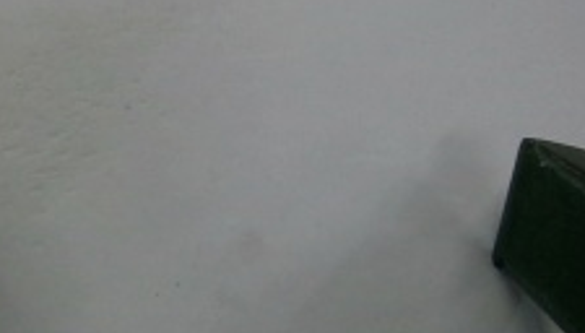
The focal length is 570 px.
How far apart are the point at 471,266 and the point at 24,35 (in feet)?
0.315

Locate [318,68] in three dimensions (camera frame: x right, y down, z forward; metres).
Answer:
(0.005, -0.020, 0.117)

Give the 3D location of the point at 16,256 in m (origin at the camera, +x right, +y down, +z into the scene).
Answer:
(-0.047, 0.015, 0.090)

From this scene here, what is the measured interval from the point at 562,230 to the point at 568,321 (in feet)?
0.039

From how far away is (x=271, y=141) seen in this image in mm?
108

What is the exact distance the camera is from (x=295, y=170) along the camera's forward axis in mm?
106

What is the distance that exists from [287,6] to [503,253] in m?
0.064

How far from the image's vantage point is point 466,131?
117mm

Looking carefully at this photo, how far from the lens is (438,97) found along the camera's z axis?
4.69 inches

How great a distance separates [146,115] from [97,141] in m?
0.011

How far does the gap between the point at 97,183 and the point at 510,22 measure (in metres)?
0.094

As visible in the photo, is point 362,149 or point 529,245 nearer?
point 529,245

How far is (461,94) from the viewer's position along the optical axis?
12.1 centimetres

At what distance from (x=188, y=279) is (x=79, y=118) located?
38mm

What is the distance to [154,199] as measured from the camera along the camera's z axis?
0.099 m

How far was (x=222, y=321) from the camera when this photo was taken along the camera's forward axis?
0.093m

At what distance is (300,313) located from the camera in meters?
0.096

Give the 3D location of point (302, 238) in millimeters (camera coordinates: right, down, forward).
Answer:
(1, 13, 101)

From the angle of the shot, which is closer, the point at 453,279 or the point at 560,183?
the point at 560,183

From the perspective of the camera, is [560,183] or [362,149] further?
[362,149]

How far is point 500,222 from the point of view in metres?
0.103
